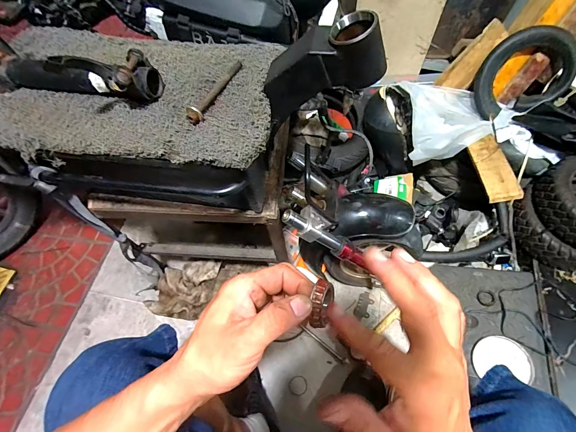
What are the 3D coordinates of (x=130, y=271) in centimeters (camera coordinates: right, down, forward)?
(-44.0, 15.8, 86.6)

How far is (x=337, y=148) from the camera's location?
0.908m

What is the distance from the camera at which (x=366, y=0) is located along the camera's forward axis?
0.849 m

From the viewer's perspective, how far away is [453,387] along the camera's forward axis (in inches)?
7.96

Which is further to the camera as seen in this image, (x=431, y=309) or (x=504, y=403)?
(x=504, y=403)

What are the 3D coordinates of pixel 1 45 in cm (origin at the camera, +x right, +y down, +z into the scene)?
(-37.7, -22.5, 42.5)

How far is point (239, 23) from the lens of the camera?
0.619m

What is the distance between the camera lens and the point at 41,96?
1.425 ft

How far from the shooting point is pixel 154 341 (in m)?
0.377

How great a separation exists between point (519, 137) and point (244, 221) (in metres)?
0.782

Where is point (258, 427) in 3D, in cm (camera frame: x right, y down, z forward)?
(-5.6, 41.1, 57.2)

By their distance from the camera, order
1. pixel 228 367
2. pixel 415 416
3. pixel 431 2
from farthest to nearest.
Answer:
pixel 431 2
pixel 228 367
pixel 415 416

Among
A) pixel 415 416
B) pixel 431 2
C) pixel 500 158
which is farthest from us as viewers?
pixel 431 2

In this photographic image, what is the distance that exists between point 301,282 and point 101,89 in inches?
14.43

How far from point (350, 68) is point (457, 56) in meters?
0.790

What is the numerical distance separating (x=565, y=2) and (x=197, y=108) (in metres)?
0.983

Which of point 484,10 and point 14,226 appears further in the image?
point 14,226

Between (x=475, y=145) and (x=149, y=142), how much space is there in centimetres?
81.1

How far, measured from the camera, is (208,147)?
370 mm

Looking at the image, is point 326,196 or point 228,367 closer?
point 228,367

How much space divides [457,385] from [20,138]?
0.551m

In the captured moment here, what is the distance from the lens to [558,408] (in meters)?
0.308

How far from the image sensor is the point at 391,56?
0.953 metres
